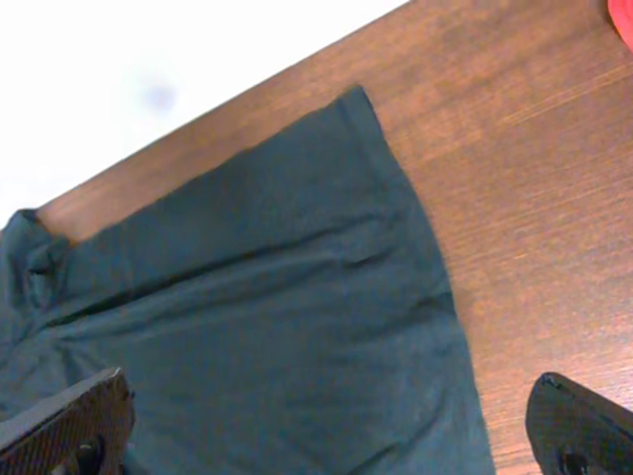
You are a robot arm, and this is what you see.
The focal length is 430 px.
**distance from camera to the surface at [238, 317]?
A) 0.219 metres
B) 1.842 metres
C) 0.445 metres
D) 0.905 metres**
C) 0.445 metres

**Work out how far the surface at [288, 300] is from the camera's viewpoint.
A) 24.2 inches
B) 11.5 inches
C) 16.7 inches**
C) 16.7 inches

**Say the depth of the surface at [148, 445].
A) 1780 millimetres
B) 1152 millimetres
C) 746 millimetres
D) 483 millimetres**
D) 483 millimetres

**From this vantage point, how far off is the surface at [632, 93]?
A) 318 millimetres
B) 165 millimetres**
A) 318 millimetres

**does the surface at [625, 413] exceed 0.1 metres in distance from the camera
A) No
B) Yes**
A) No

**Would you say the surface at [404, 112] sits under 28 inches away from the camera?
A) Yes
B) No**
A) Yes

